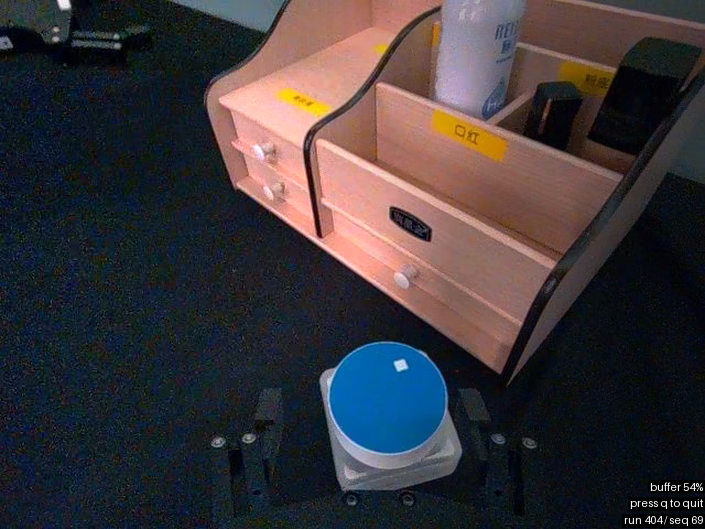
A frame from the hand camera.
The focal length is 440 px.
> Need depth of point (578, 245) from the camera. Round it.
7 inches
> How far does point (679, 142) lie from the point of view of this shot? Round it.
10 inches
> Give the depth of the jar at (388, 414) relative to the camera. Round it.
7 inches
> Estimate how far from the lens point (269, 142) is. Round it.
12 inches
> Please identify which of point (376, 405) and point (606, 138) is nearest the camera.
Point (376, 405)
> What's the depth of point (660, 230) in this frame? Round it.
13 inches
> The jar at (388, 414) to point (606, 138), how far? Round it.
7 inches
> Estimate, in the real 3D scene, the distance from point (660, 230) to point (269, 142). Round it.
12 inches
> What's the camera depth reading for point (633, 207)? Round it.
10 inches
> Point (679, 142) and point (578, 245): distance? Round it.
5 inches
